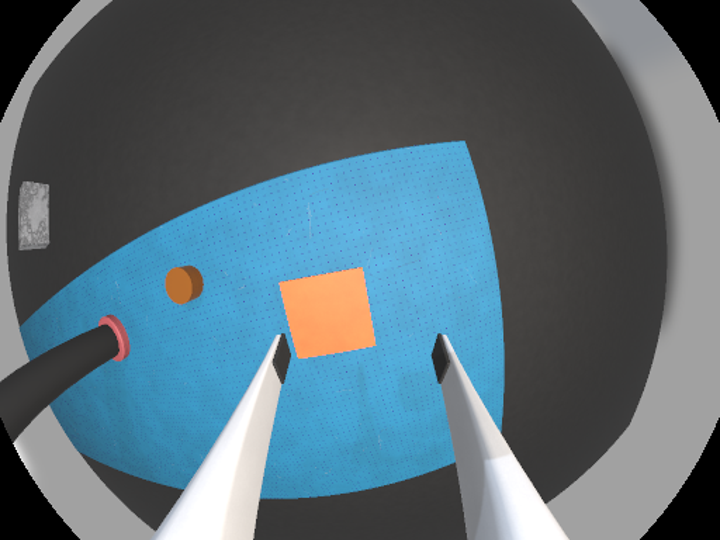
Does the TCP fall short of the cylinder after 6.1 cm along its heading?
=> Yes
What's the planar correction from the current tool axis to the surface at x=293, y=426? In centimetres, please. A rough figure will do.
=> 11 cm to the left and 30 cm down
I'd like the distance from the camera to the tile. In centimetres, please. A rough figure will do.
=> 31 cm
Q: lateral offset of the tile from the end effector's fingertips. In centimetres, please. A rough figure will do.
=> 4 cm to the left
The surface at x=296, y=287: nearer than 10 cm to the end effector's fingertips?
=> No
